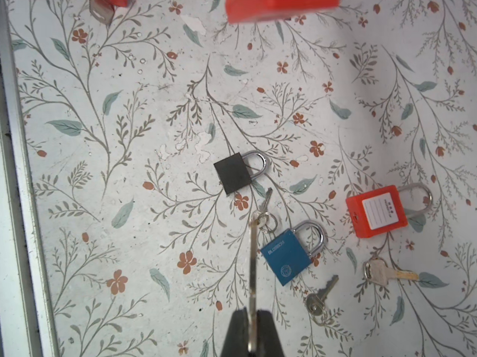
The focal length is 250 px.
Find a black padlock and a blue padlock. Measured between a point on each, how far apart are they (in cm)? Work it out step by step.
Black padlock: pixel (231, 169), depth ~ 24.4 cm
Blue padlock: pixel (286, 256), depth ~ 23.3 cm
Gap across the image ~ 9.2 cm
Depth gap = 24.4 - 23.3 = 1.1 cm
Straight-line distance = sqrt(gap across the image**2 + depth gap**2) = sqrt(9.2**2 + 1.1**2) = 9.3 cm
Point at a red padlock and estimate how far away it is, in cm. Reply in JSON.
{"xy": [376, 210], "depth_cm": 24.1}
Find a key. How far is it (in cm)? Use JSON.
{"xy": [379, 273], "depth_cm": 24.5}
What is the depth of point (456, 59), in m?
0.302
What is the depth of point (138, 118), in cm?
25.5
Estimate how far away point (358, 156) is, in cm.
27.0
